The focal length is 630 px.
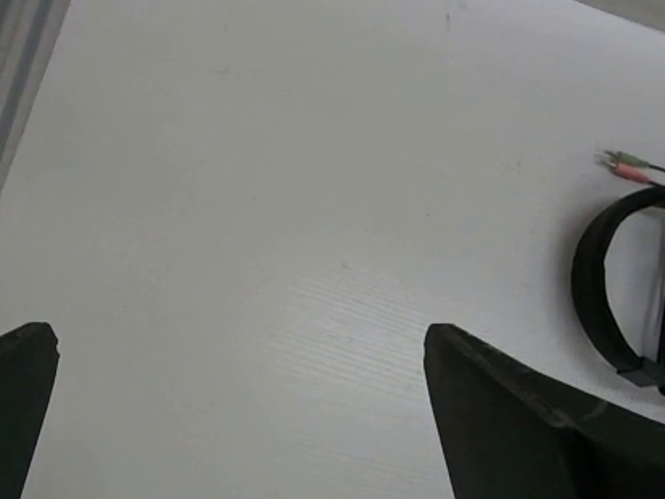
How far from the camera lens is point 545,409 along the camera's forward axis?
0.309 feet

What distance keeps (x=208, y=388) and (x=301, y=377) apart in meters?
0.066

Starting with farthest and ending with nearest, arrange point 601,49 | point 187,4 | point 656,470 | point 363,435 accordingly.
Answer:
point 601,49
point 187,4
point 363,435
point 656,470

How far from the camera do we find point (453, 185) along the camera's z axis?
511mm

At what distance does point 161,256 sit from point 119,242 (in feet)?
0.100

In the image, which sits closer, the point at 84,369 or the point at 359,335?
the point at 84,369

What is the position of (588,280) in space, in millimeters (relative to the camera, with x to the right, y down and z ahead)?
(194, 24, 498)

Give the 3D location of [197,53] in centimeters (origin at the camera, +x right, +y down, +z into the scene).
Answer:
(-10.3, -14.9, 47.5)

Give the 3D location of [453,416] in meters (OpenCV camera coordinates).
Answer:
(0.024, 0.034, 0.130)

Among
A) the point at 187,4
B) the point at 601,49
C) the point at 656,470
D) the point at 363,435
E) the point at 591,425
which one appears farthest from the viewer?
the point at 601,49

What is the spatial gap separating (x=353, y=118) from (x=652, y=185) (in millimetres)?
270

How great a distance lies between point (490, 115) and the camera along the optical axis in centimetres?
53.6

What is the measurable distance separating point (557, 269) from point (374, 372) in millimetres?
177

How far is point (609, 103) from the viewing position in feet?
1.881

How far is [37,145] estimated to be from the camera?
0.425m

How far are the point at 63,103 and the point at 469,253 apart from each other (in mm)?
323

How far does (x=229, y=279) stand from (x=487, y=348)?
33.3 centimetres

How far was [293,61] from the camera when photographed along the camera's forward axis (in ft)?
1.629

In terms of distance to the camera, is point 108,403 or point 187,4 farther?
point 187,4

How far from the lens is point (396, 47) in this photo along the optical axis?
526mm

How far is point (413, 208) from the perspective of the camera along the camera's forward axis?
49.6 centimetres

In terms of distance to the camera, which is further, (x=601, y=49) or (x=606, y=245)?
(x=601, y=49)

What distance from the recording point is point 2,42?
1.485 feet
